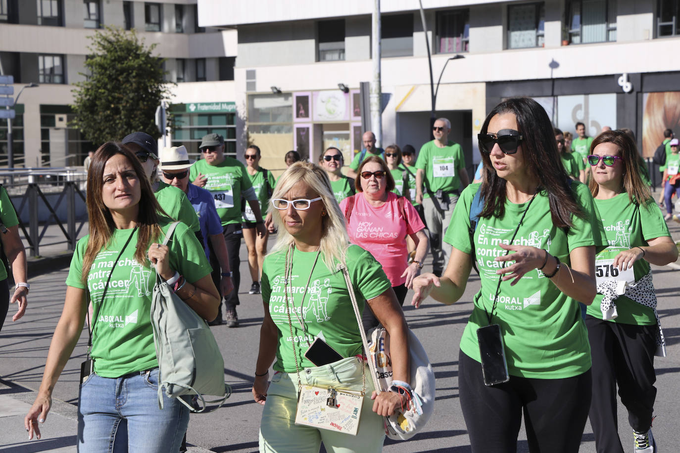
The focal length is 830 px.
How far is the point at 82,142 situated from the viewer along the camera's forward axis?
50.2 m

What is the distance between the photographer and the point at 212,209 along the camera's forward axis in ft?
23.0

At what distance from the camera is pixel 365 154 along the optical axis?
43.4 ft

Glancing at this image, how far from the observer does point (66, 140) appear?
4956cm

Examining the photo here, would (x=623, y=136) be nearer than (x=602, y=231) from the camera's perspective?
No

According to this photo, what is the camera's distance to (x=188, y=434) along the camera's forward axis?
5.46 meters

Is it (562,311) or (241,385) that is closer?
(562,311)

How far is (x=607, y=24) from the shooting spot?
1308 inches

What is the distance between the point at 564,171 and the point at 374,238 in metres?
3.75

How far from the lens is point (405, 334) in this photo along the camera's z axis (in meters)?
3.22

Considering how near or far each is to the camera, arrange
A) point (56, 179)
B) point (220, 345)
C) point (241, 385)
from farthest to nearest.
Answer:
point (56, 179)
point (220, 345)
point (241, 385)

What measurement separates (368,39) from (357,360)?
117 ft

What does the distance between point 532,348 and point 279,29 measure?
127 feet

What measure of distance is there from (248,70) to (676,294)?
3288 cm

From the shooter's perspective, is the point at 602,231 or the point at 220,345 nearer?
the point at 602,231

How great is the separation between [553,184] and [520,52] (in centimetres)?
3261

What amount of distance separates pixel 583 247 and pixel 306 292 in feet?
3.49

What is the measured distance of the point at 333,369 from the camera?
126 inches

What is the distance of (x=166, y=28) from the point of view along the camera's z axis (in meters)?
51.9

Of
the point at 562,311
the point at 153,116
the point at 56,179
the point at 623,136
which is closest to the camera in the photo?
the point at 562,311

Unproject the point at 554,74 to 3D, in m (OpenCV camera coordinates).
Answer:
(8.69, -6.18, 33.66)

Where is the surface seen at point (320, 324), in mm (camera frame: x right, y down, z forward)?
(-76, 382, 3238)

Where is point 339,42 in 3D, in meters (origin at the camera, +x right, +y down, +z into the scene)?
(-0.03, -8.61, 38.81)
